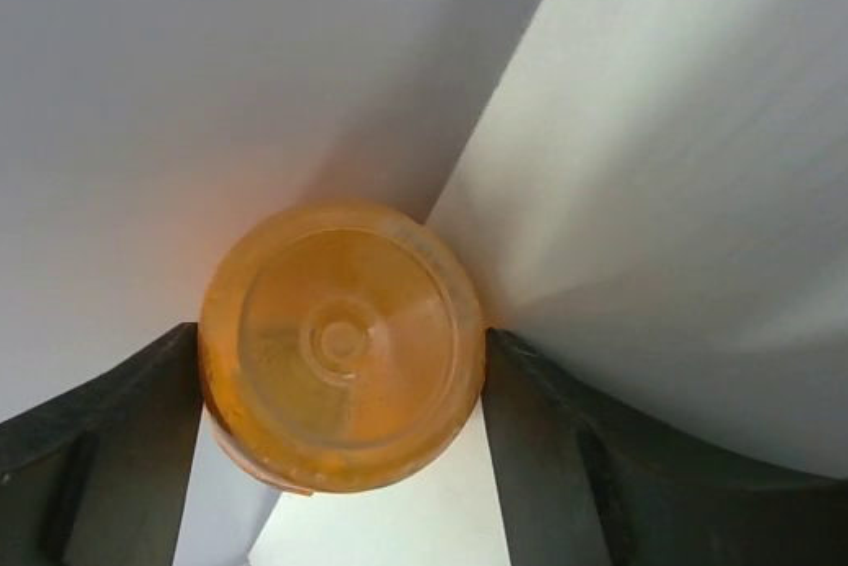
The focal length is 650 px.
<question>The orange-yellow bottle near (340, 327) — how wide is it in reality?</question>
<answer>57 mm.</answer>
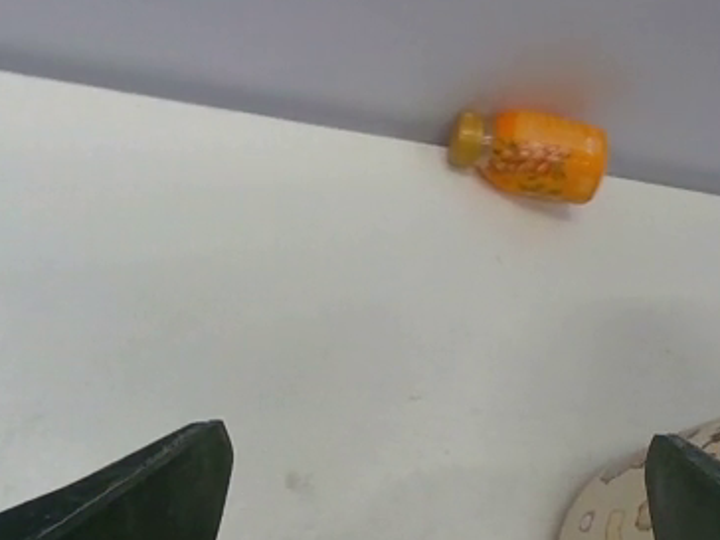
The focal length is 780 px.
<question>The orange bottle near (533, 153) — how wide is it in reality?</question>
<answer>62 mm.</answer>
